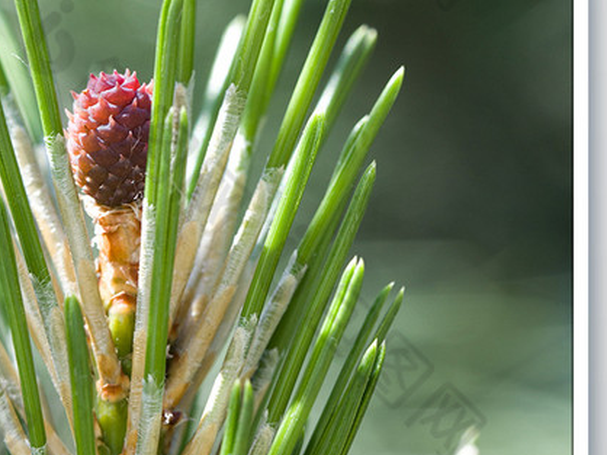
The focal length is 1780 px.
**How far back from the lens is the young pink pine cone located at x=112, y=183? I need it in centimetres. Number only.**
11.6

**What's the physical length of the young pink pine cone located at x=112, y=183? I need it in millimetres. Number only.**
19

